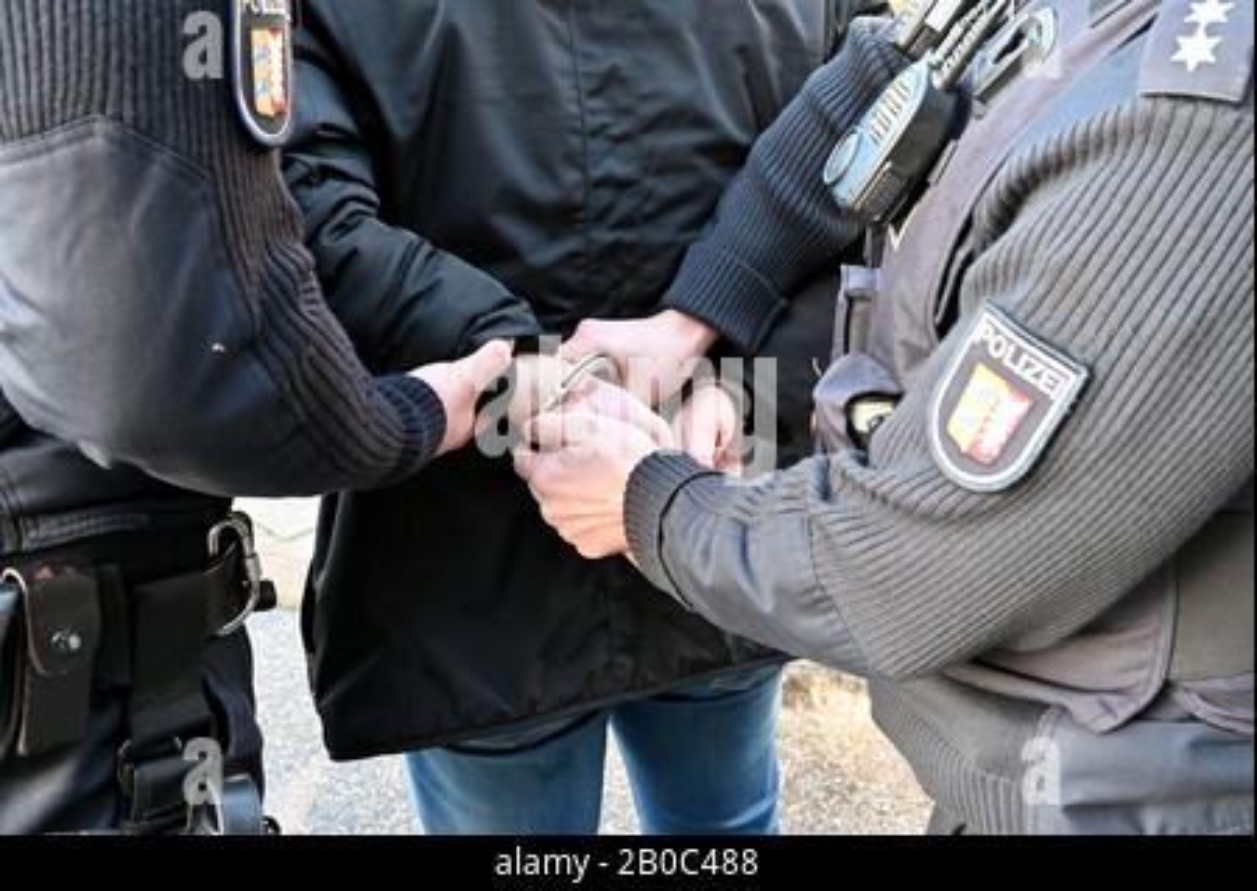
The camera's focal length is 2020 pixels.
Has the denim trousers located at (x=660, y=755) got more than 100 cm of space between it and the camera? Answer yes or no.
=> yes
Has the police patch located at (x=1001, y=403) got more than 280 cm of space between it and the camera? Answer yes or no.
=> no
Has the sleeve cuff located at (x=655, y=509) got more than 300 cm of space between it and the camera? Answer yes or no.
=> no
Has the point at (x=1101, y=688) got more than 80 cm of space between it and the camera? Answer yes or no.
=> yes
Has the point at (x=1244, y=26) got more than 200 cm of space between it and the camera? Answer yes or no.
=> no
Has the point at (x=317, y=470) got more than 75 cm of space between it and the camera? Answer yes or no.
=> yes
